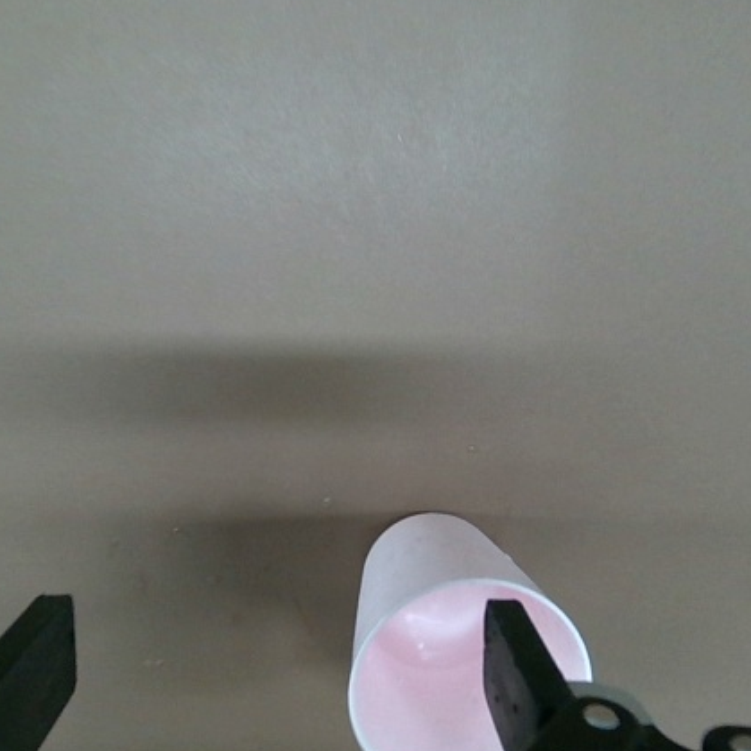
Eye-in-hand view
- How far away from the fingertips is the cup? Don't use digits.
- One hundred fifty millimetres.
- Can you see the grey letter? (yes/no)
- No.
